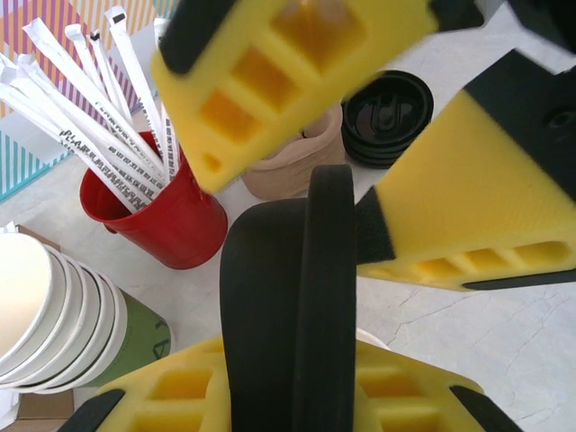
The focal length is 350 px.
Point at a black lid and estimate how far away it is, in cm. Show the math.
Position in the image: (387, 114)
Edge pixels: (348, 153), (421, 80)
Size in the image = sqrt((421 - 348)^2 + (153 - 80)^2) = 103 px
Actual size: about 9.8 cm
Distance = focal length * actual size / size in the image = 350 * 9.8 / 103 = 33.3 cm
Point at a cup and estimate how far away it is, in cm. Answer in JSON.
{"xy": [181, 229], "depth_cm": 32.3}
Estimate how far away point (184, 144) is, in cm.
6.9
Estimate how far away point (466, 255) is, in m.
0.085
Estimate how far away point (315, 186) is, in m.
0.070
